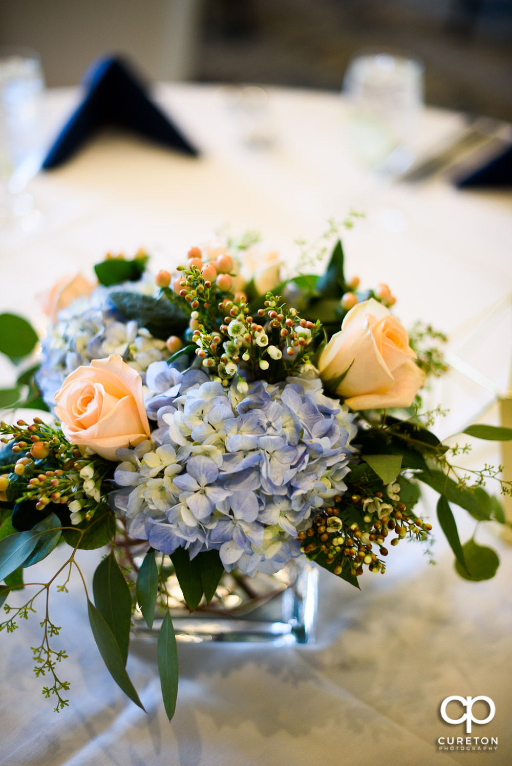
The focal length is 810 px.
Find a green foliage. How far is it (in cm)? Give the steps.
Pixel: (113, 601)
Edge pixels: (104, 558), (126, 663)
Size in the image = √((126 - 104)² + (663 - 558)²) = 107 px
Real size ≈ 6.6 cm
Distance from the camera = focal length · real size / size in the image = 810 · 6.6 / 107 = 50.0 cm
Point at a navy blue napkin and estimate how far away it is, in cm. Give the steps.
Pixel: (115, 110)
Edge pixels: (69, 118), (158, 109)
Size in the image = √((158 - 69)² + (118 - 109)²) = 89 px
Real size ≈ 11.8 cm
Distance from the camera = focal length · real size / size in the image = 810 · 11.8 / 89 = 107.4 cm
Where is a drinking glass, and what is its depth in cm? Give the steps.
Pixel: (383, 109)
Edge pixels: (382, 53), (385, 171)
Size in the image = √((385 - 382)² + (171 - 53)²) = 118 px
Real size ≈ 13.8 cm
Distance from the camera = focal length · real size / size in the image = 810 · 13.8 / 118 = 94.7 cm
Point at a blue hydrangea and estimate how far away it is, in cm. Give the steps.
Pixel: (234, 467)
Edge pixels: (116, 492), (353, 435)
Size in the image = √((353 - 116)² + (492 - 435)²) = 244 px
Real size ≈ 13.9 cm
Distance from the camera = focal length · real size / size in the image = 810 · 13.9 / 244 = 46.1 cm
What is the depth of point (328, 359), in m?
0.50
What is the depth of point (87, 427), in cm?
47.0
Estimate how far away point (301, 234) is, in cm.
97.7
